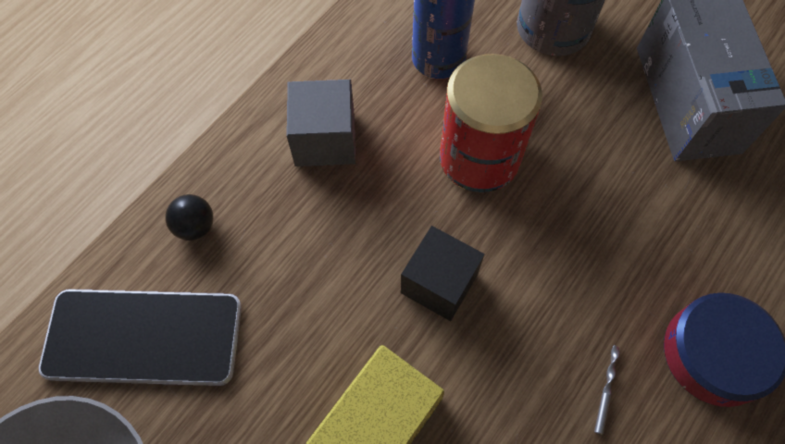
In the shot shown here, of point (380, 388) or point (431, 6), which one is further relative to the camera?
point (431, 6)

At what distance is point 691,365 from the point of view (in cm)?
51.8

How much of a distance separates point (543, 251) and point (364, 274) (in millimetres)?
157

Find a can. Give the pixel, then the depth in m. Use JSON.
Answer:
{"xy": [725, 350], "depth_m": 0.522}

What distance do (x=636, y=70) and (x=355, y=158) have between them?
29.0 cm

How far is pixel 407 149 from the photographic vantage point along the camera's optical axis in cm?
63.4

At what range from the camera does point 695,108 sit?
578 mm

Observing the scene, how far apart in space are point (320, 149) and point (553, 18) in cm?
24.4

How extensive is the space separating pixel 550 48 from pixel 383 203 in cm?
22.6

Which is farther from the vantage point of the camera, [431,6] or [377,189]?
[377,189]

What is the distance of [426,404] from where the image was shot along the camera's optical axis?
0.509 meters

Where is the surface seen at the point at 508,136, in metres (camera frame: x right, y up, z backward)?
(0.089, 0.066, -0.525)

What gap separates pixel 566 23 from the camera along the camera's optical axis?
62.6 centimetres

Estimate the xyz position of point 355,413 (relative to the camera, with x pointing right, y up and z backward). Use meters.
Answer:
(-0.028, -0.142, -0.507)

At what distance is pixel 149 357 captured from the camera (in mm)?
548

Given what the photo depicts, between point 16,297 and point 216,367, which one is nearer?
point 216,367

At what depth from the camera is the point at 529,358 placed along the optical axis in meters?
0.555

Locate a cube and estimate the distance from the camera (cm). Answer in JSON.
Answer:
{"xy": [320, 122], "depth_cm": 58.1}

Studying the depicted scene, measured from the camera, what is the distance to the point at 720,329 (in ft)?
1.733
